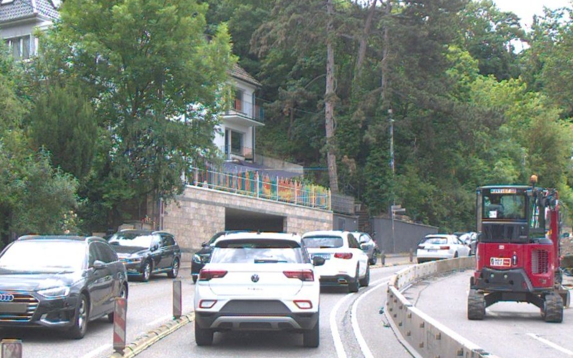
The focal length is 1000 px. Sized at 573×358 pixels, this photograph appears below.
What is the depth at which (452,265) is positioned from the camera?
41.9 metres

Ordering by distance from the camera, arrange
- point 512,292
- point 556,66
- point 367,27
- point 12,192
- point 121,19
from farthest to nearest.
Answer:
point 367,27 > point 556,66 > point 121,19 > point 12,192 > point 512,292

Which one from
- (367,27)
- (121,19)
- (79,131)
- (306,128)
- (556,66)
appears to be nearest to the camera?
(79,131)

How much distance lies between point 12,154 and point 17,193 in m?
4.16

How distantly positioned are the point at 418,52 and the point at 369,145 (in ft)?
30.5

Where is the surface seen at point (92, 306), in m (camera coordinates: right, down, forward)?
(-2.94, 1.85, 14.96)

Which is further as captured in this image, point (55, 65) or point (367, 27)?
point (367, 27)

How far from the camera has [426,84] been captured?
2521 inches

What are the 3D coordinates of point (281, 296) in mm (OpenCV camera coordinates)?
(-61, 1472, 13064)

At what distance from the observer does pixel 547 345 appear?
578 inches

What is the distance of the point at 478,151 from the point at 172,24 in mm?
45484

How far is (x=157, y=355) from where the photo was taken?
12.8 metres

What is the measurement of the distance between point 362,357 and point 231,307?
1818mm

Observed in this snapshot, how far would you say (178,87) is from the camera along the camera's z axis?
3907 cm

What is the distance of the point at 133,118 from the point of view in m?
39.4

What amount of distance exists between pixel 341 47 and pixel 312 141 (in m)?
6.77

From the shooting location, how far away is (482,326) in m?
17.6

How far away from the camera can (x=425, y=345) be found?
500 inches

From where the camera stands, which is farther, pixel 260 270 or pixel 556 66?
pixel 556 66

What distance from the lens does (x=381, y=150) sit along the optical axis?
2531 inches

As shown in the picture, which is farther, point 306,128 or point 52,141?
point 306,128

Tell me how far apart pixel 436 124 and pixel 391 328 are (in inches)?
2310

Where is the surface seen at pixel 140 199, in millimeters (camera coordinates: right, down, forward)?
(-6319, 823, 42822)
